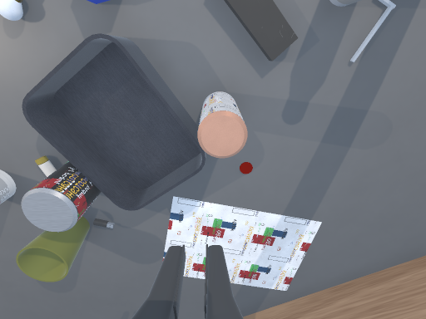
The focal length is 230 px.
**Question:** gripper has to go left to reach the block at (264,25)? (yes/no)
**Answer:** no

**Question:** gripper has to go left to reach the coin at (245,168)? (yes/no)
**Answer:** no

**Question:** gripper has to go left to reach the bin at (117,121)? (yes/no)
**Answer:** yes

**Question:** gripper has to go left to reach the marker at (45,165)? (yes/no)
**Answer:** yes

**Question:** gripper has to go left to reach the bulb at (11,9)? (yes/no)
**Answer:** yes

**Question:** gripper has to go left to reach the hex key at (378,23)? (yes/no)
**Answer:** no

